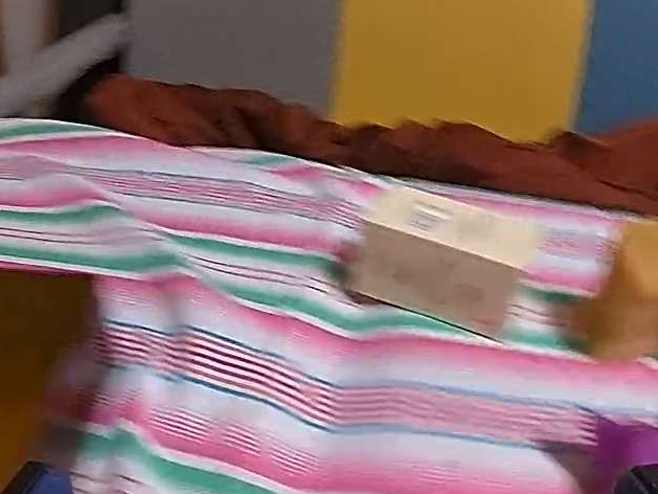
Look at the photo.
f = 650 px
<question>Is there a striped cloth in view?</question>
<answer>yes</answer>
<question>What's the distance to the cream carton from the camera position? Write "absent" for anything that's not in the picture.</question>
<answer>Roughly 13.6 in from the viewpoint.</answer>
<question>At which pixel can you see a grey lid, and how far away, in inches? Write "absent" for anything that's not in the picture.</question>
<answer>absent</answer>
